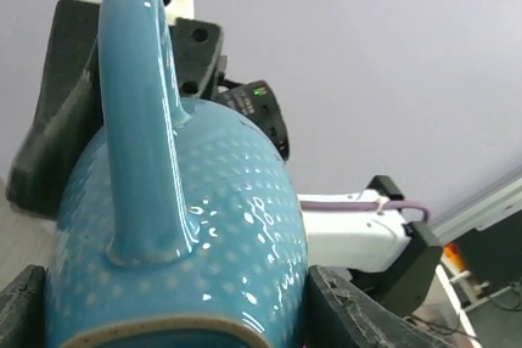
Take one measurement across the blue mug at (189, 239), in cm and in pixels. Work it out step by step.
True size ≈ 6.2 cm
Endpoints: (57, 230), (305, 247)
Size in pixels = √((305 - 57)² + (247 - 230)²) = 249 px
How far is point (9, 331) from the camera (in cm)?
9.7
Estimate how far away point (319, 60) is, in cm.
70.2
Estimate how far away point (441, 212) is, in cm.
78.9
